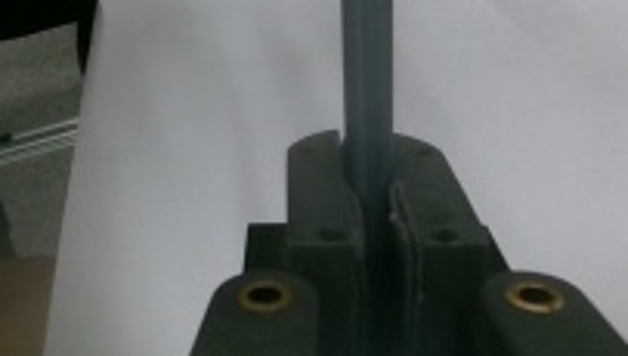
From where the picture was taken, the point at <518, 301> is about 3 in away.
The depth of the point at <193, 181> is 11 in.
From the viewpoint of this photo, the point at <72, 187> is 11 in away.
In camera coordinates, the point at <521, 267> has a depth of 9 in.
